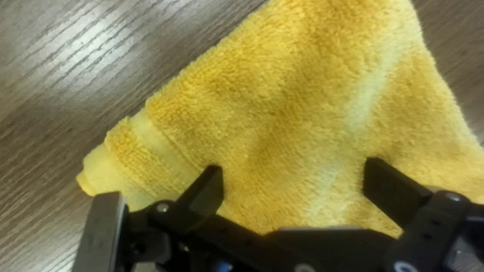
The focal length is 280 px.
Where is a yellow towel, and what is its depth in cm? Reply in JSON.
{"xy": [316, 93], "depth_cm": 13.3}
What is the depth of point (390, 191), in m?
0.127
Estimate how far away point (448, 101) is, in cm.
13.7
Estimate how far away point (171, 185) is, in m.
0.141
